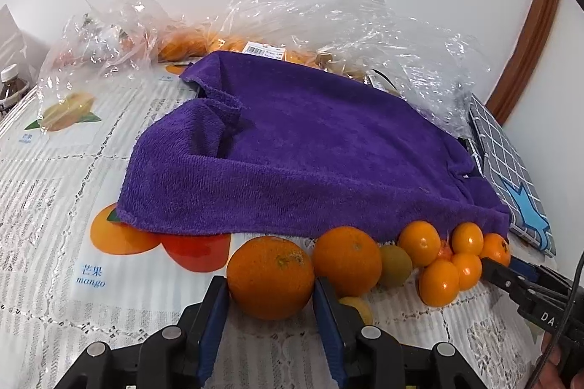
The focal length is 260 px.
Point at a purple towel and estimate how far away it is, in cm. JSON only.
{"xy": [317, 152], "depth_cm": 21.5}
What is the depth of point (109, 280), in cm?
11.0
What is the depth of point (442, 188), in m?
0.242
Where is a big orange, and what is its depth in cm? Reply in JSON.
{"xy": [270, 274], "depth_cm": 10.5}
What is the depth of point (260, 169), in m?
0.132
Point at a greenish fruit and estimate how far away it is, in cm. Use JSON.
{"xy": [394, 264], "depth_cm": 13.9}
